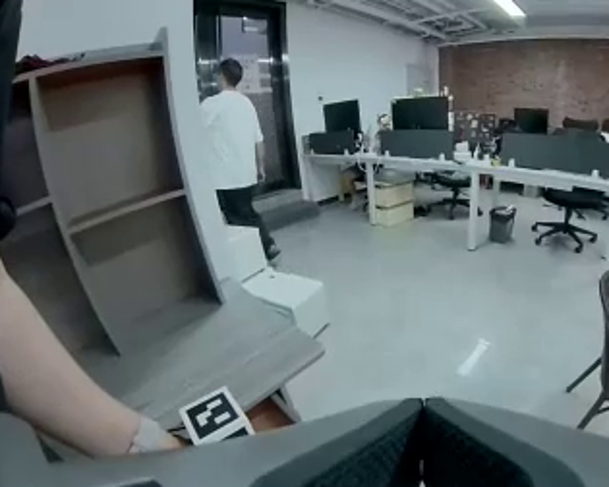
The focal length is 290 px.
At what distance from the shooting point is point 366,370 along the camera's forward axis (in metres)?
1.364

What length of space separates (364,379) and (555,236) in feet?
7.952

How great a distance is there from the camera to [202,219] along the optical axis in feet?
2.690

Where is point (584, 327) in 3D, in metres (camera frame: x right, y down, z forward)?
(1.531, 0.487, 1.094)

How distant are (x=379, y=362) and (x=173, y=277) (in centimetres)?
105.4

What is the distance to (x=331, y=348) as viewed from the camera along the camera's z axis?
156.9 centimetres

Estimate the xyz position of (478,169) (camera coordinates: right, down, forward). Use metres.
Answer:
(1.288, -0.606, 1.939)

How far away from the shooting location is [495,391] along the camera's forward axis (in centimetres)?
99.6

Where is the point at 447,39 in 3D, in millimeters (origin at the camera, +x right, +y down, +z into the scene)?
(2262, -3803, 4307)

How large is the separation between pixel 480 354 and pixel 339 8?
4494 millimetres

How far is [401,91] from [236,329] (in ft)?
16.661

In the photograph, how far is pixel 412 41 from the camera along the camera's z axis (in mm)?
4377

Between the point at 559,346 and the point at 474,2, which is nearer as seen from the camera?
the point at 559,346

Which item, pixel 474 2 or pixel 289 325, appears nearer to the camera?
pixel 289 325

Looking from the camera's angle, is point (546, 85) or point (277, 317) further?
point (546, 85)

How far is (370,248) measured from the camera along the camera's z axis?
106.48 inches

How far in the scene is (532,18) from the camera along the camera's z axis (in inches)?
114.07

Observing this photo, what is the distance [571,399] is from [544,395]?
129mm

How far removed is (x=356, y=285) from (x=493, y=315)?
101.2 cm

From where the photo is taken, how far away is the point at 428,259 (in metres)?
2.255

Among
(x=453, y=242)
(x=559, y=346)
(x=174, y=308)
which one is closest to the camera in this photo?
(x=174, y=308)

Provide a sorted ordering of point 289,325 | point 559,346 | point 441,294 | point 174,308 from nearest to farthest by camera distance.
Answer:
point 289,325 < point 174,308 < point 559,346 < point 441,294

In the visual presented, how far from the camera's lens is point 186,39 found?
0.676 meters
